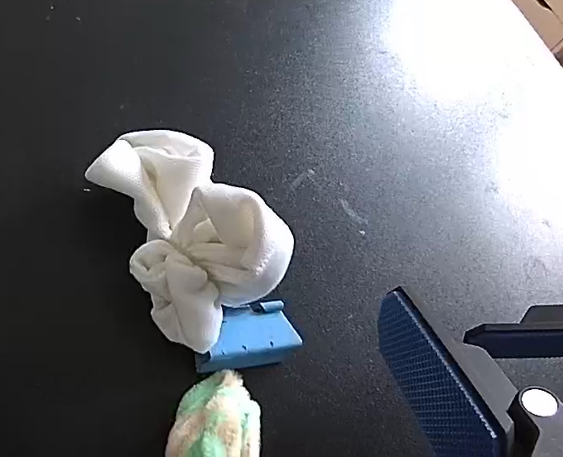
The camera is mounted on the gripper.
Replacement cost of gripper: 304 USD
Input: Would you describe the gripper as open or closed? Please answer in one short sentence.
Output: The gripper is open.
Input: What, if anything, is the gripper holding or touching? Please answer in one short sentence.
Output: The gripper does not appear to be holding or touching anything.
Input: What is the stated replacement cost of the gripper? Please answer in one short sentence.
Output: The stated replacement cost of the gripper is 304 USD.
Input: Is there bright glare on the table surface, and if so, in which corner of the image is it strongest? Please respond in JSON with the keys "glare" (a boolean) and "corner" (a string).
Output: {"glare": true, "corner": "upper right"}
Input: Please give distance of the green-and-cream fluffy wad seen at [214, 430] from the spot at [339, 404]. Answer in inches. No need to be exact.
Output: Roughly 2 inches
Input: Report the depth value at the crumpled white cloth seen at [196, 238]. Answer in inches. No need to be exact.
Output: Roughly 5 inches
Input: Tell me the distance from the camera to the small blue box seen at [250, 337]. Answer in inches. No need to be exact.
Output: Roughly 6 inches
